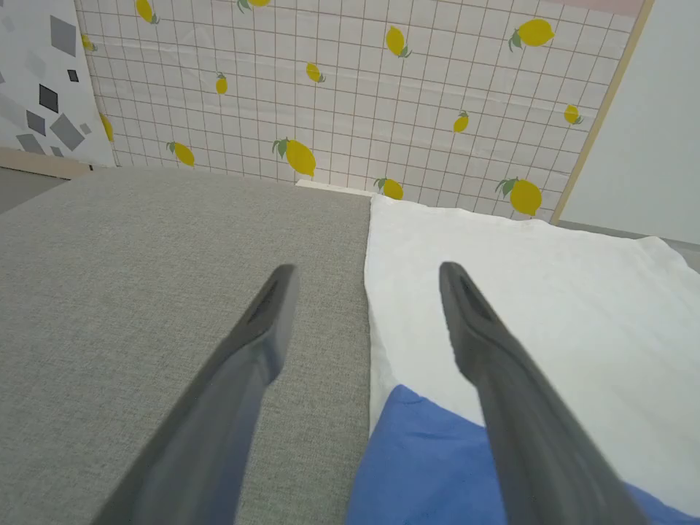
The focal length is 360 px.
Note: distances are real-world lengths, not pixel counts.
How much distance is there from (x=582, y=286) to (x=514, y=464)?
12.39 inches

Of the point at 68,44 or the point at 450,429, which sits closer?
the point at 450,429

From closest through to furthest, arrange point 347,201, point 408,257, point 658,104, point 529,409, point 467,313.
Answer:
point 529,409 → point 467,313 → point 408,257 → point 347,201 → point 658,104

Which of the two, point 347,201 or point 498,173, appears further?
point 498,173

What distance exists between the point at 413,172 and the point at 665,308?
2.275 feet

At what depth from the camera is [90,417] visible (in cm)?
19.3

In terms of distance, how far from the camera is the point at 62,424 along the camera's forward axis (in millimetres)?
189

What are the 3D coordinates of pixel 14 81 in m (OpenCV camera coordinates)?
(-0.965, -0.521, 0.979)

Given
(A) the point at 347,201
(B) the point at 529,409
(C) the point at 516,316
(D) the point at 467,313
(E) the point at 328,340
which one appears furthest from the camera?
(A) the point at 347,201

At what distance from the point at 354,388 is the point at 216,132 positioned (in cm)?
93.7

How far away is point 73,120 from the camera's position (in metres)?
1.023

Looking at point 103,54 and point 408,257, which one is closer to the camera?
point 408,257

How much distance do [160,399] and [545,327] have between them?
26.7 cm

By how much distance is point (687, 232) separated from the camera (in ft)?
3.432

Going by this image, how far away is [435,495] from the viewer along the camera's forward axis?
0.168 m

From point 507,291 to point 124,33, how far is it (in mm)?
1066

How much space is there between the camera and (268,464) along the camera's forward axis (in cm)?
18.2

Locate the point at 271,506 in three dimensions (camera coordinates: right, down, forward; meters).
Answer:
(-0.036, 0.113, 0.168)

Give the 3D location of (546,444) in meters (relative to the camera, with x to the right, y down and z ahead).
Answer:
(0.034, 0.032, 0.062)

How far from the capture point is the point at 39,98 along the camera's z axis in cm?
99.9

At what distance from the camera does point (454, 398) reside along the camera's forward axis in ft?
0.714

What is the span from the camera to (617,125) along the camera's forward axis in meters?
0.918

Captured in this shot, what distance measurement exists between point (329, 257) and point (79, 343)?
19.1cm
